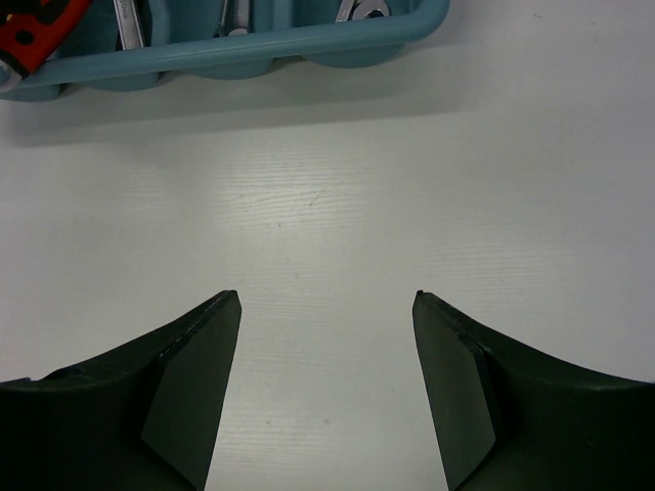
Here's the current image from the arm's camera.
Which side would I find the silver spanner located at (130, 33) on relative to my fingers, left or right?
Answer: Left.
At what distance from the camera does the silver spanner located at (130, 33) appear?
Answer: About 41.3 cm.
